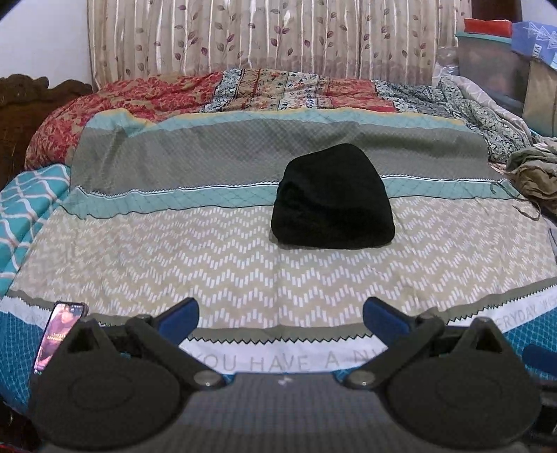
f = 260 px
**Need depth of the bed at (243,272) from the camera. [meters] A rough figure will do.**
about 0.37 meters

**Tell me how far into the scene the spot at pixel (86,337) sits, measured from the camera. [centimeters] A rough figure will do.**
about 7 centimeters

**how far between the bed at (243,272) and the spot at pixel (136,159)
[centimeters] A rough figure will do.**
about 51 centimeters

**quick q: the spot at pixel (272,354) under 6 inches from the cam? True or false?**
false

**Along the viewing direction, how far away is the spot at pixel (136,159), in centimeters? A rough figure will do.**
about 65 centimeters

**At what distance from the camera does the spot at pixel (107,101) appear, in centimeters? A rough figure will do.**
about 78 centimeters

